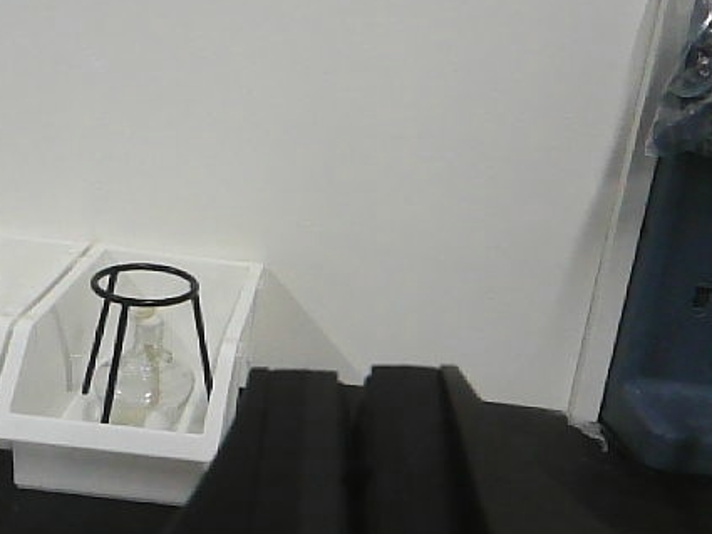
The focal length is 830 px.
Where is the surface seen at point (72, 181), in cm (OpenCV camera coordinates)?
(-25.8, -7.8, 74.9)

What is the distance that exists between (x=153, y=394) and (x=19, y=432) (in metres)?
0.129

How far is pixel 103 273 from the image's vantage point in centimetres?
65.7

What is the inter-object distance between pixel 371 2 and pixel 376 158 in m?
0.137

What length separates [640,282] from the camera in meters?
0.760

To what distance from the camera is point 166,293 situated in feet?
2.255

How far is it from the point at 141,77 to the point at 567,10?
0.376m

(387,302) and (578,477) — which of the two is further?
(387,302)

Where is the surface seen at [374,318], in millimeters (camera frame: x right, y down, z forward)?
(17, 50, 798)

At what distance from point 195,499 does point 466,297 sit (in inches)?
28.06

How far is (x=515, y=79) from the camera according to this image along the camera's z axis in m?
0.724

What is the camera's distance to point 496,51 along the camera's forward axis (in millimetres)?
716

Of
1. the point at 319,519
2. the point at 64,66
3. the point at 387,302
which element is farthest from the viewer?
the point at 387,302

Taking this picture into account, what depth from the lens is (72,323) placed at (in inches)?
26.99

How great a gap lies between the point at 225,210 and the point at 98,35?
0.188 metres

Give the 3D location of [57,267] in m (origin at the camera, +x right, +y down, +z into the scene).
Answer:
(-0.253, 0.000, 0.705)

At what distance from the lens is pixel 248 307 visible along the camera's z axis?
67.5cm

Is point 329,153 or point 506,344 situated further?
point 506,344

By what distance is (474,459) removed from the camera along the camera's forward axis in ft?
0.307

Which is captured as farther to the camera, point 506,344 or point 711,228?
point 506,344

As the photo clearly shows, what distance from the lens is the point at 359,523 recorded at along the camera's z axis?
8.6cm

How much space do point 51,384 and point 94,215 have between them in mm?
177

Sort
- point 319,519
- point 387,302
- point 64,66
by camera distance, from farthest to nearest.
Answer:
1. point 387,302
2. point 64,66
3. point 319,519
